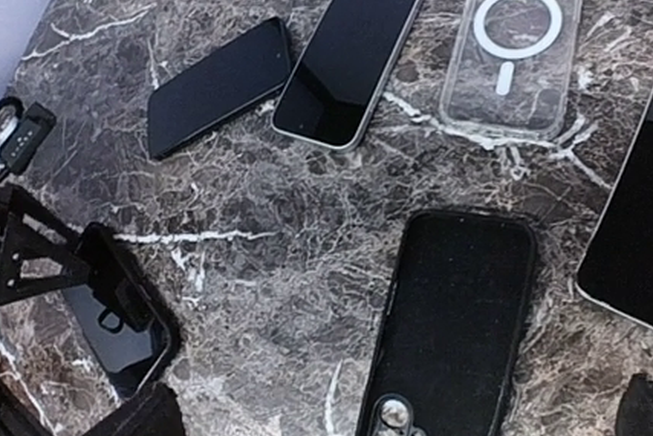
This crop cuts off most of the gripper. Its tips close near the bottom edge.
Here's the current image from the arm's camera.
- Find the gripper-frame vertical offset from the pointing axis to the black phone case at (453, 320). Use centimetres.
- The TCP, moving up or down in gripper coordinates to center on the black phone case at (453, 320), needs to go 11.0 cm down.
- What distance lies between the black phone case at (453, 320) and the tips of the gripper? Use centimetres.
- About 18.3 cm from the black phone case at (453, 320).
